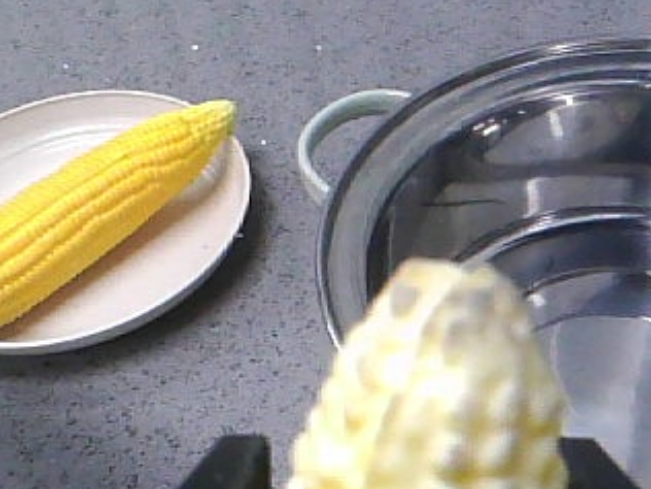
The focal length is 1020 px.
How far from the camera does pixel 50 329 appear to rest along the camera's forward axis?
0.517 metres

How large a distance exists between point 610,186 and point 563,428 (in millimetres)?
107

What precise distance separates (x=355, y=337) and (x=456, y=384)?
14 millimetres

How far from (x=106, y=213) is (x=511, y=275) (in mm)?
209

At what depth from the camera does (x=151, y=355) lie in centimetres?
50.1

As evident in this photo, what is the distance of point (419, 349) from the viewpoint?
91 mm

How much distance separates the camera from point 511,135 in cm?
42.7

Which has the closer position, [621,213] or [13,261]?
[621,213]

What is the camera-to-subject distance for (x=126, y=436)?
47.0cm

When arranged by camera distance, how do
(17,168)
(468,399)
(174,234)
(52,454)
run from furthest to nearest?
(17,168) → (174,234) → (52,454) → (468,399)

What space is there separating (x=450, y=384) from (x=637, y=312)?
38.2cm

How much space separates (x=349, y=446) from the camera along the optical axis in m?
0.091

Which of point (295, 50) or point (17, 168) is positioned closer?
point (17, 168)

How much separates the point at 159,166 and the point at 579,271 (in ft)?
0.751

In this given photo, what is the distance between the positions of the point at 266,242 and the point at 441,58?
0.615ft

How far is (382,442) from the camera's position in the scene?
0.290 ft

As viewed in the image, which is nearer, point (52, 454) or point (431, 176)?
point (431, 176)

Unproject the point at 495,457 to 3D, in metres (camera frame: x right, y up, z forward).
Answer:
(0.015, -0.018, 0.086)

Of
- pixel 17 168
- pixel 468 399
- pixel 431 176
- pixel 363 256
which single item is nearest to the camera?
pixel 468 399

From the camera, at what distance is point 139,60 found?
687mm

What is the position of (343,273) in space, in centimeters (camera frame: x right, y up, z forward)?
(0.6, -1.0, 34.1)

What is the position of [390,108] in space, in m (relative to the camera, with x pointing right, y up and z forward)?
(0.028, 0.059, 0.441)

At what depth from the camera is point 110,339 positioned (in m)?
0.505
